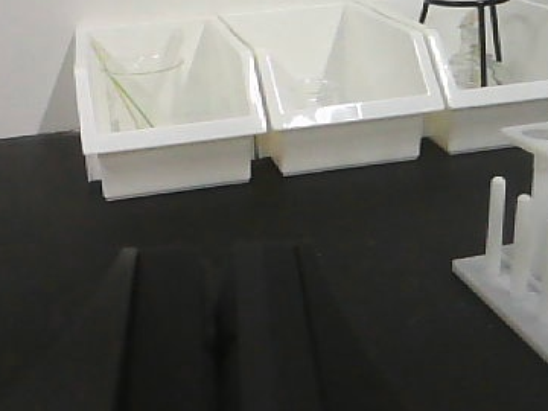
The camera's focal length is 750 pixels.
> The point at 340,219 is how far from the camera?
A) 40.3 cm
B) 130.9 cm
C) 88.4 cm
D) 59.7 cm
D)
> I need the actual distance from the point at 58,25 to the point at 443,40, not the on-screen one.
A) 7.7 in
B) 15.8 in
B)
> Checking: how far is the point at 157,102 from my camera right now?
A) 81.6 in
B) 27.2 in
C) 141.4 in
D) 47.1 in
B)
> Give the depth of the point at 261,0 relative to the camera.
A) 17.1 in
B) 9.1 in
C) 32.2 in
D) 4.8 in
C)
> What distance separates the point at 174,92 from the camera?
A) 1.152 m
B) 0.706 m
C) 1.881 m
B)
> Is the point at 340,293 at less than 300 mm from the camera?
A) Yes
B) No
B)
